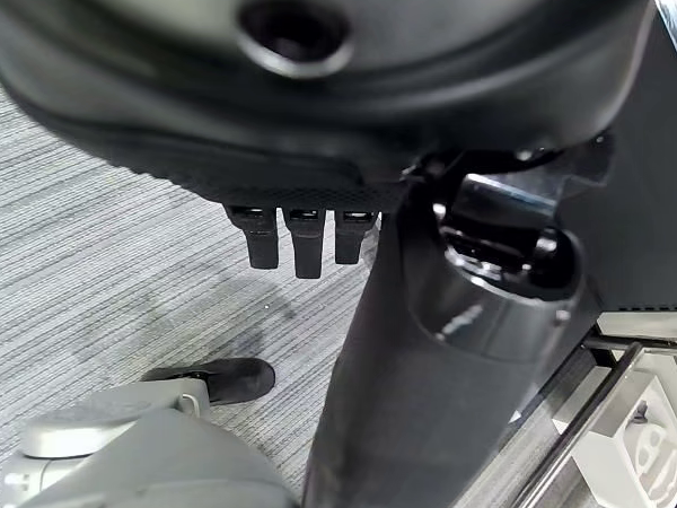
[request] How far does the surface at (x=90, y=339) sit from the surface at (x=28, y=373), in centimeters? Digits only.
[reply] 9.0
[request] How far apart, point to point, are the surface at (x=613, y=429) and the surface at (x=337, y=301), in centimeters? Digits only.
[reply] 65.6
[request] Answer this for the image: the surface at (x=337, y=301) closer to the camera than the surface at (x=384, y=371)?
[reply] Nope
[request] I'd like to know the distance between the surface at (x=422, y=386) and the surface at (x=384, y=371). In centimeters, please. Digits only.
[reply] 1.0
[request] Which one is farther, camera-wise: the surface at (x=422, y=386) or the surface at (x=28, y=373)?
[reply] surface at (x=28, y=373)
[request] Tell me the distance from the viewpoint to the surface at (x=90, y=339). In centimeters, please. Digits only.
[reply] 55.5
